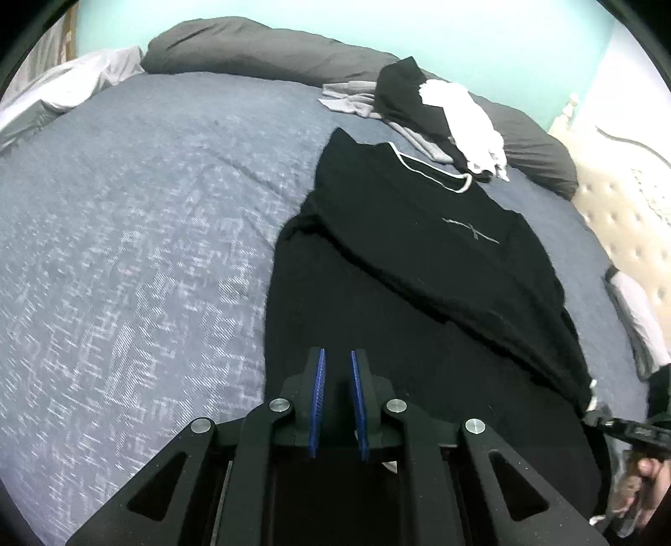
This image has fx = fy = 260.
Question: I need to know which of the point at (474, 350) and the point at (126, 332) is farther from the camera.
Answer: The point at (474, 350).

Question: Which of the point at (518, 230) and the point at (385, 342) is the camera farther from?
Answer: The point at (518, 230).

Question: Report the point-to-point distance between the point at (126, 332) and the point at (444, 278). I need it in metres.
Answer: 0.273 metres.

Question: Which lies at the greater depth: the point at (282, 93) or the point at (444, 278)?
Answer: The point at (282, 93).

Question: Give me the depth of the point at (472, 116). I need it in metres.
Answer: 0.531 metres.

Question: Give an estimate of the distance between the point at (282, 93) and the point at (474, 350). I need it in metres.
Answer: 0.671 metres.

